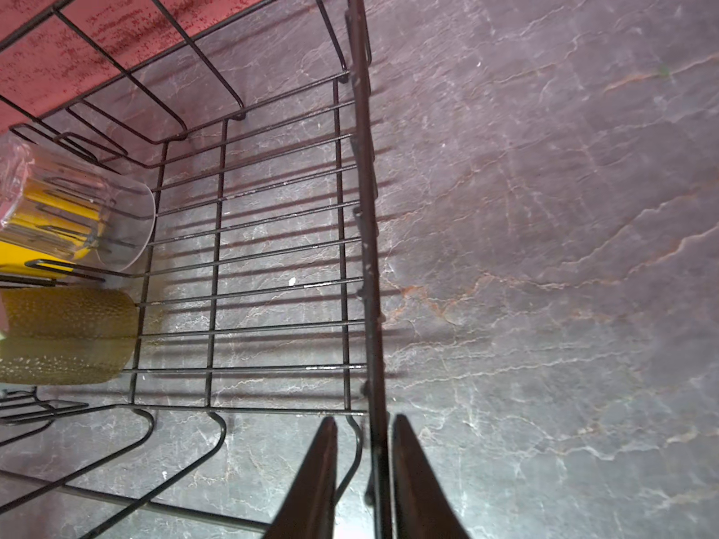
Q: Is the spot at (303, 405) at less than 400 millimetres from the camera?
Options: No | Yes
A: Yes
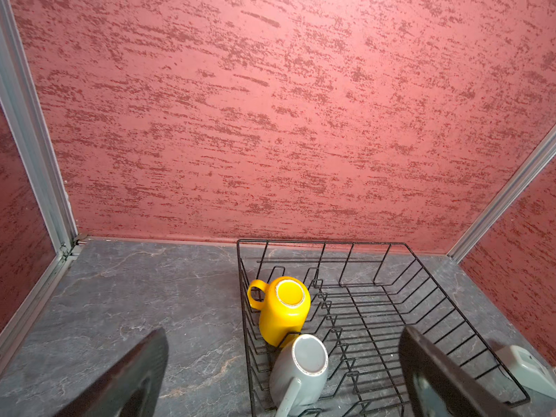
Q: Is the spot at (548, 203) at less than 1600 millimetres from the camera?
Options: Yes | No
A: Yes
